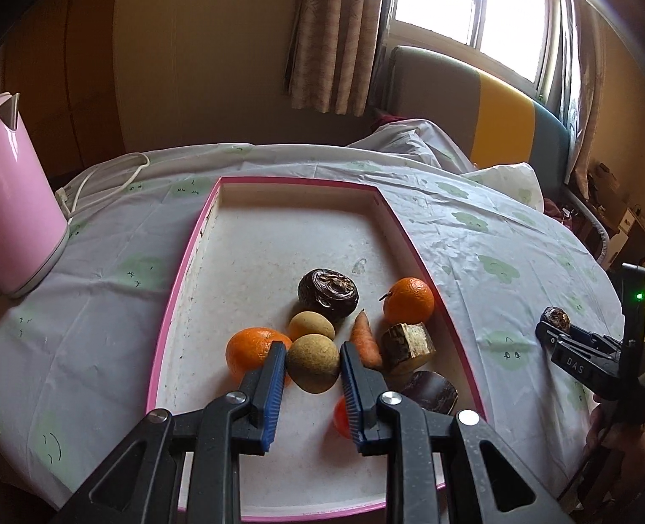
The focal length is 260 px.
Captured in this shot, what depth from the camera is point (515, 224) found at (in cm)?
37.2

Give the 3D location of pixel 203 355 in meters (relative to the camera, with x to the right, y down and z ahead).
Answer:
(-0.077, 0.060, 0.148)

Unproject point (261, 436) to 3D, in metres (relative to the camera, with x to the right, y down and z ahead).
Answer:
(-0.017, 0.049, 0.060)

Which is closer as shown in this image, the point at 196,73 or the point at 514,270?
the point at 514,270

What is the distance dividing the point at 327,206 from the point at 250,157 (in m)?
0.17

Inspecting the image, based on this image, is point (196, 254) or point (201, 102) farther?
point (201, 102)

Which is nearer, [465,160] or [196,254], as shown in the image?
[196,254]

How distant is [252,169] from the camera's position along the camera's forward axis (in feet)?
1.15

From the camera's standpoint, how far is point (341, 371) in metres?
0.10

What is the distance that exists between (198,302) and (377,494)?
17.8 centimetres

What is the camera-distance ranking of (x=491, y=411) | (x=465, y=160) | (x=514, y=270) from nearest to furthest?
1. (x=491, y=411)
2. (x=514, y=270)
3. (x=465, y=160)

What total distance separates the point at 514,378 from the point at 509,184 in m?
0.63

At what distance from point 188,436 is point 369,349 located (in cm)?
11.8

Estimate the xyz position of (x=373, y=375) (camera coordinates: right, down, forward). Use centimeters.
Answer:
(1.9, 4.1, 8.7)

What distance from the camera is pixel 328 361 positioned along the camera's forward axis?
4.01 inches

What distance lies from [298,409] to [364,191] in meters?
0.24

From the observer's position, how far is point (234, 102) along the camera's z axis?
1.04 metres

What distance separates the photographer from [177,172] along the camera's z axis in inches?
12.91

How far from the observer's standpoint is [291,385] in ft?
0.48

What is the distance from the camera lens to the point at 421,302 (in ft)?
0.54

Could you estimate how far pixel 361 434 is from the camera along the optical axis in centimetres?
6.3

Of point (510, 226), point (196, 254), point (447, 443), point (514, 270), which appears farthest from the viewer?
point (510, 226)

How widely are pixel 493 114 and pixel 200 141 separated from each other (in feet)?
4.72
